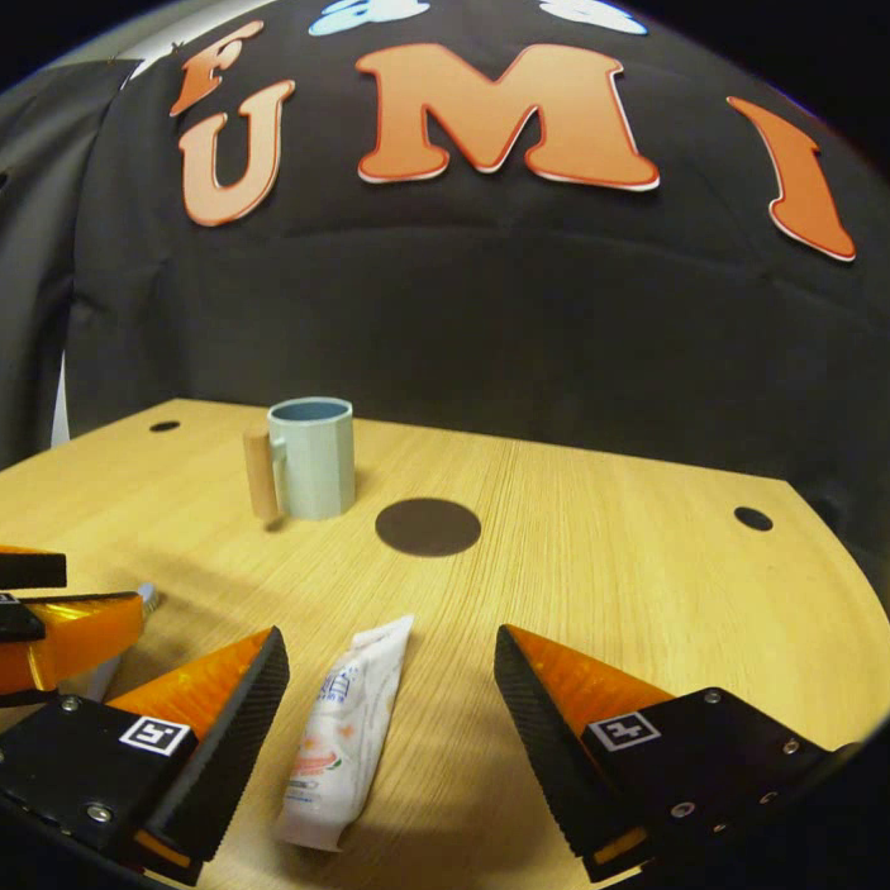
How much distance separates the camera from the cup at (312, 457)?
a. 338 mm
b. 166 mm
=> a
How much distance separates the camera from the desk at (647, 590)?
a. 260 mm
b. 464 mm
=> a
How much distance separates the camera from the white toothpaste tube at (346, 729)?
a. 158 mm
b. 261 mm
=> a
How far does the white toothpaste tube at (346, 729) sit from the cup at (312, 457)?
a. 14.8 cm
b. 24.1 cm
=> b
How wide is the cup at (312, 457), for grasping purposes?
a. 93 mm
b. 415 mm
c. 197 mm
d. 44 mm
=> a
